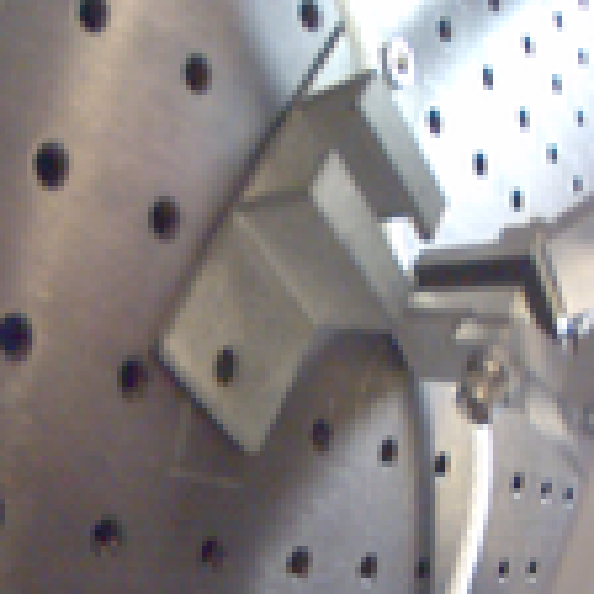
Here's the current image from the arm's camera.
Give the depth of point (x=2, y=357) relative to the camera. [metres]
Roughly 0.087 meters from the viewpoint.
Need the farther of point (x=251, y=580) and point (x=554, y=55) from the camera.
Looks like point (x=554, y=55).
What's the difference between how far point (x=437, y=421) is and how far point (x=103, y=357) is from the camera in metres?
I'd say 0.058 meters.
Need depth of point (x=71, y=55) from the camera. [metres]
About 0.094 meters.
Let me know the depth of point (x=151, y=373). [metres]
Maybe 0.105 meters.
